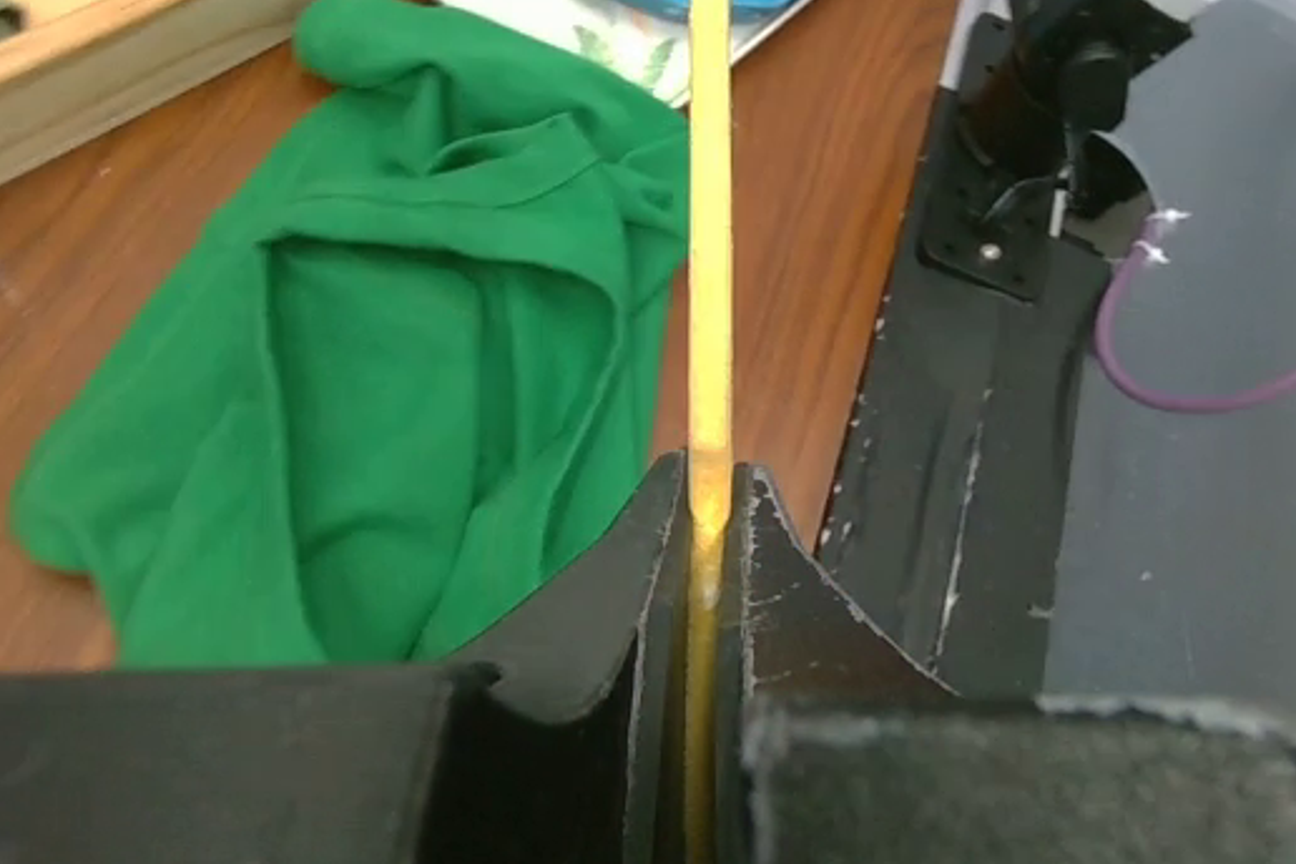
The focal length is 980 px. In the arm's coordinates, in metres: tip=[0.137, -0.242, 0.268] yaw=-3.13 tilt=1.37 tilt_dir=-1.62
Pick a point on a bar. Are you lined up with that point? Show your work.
Bar: pixel (707, 84)
Going straight down, the gripper lands at: (551, 715)
Error right in the image: about -0.014 m (measured in the arm's xy plane; from this camera angle, the point appears right of the landing spot)
Error up in the image: about 0.033 m
Image right, in the arm's axes = (cos(yaw), sin(yaw)) = (cos(-3.13), sin(-3.13)) = (-1.000, -0.012)
Image up, in the arm's axes = (-sin(yaw), cos(yaw)) = (0.012, -1.000)
Move = error right * image right + error up * image up = -0.014 * (-1.000, -0.012) + 0.033 * (0.012, -1.000) = (0.014, -0.033) m
Target = tip + move = (0.137, -0.242) + (0.014, -0.033) = (0.151, -0.275) m
Length of the move = sqrt(0.014^2 + (-0.033)^2) = 0.036 m
Lined up (within 0.02 m)? 0.036 >= 0.02, so no
